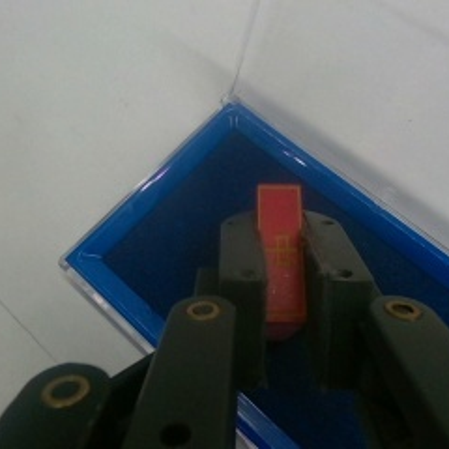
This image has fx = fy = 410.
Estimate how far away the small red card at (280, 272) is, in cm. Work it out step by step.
True size ≈ 3.7 cm
Opposite edges: (278, 183), (283, 335)
Apparent size = √((283 − 278)² + (335 − 183)²) = 152 px
Depth = focal length × true size ÷ apparent size = 410 × 3.7 ÷ 152 = 10.0 cm
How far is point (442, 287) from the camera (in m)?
0.129
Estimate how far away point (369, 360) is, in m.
0.072
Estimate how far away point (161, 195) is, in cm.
14.0
